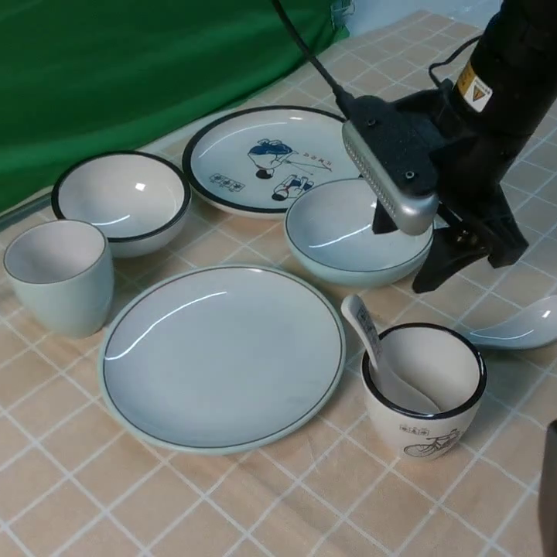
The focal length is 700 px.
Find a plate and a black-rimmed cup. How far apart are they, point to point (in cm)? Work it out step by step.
Plate: at (221, 364), depth ≈ 52.5 cm
Black-rimmed cup: at (438, 362), depth ≈ 47.0 cm
Offset across the image ≈ 15.5 cm
Depth offset = 52.5 - 47.0 = 5.5 cm
Distance = √(offset across the image² + depth offset²) = √(15.5² + 5.5²) = 16.4 cm
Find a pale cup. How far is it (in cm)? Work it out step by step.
Pixel: (56, 257)
Edge pixels: (43, 223), (89, 335)
Apparent size = √((89 - 43)² + (335 - 223)²) = 121 px
True size ≈ 9.2 cm
Distance = focal length · true size / apparent size = 700 · 9.2 / 121 = 53.2 cm
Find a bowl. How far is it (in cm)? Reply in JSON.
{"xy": [121, 190], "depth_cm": 62.6}
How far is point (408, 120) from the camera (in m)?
0.43
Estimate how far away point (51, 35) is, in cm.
62.6
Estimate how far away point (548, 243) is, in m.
0.64
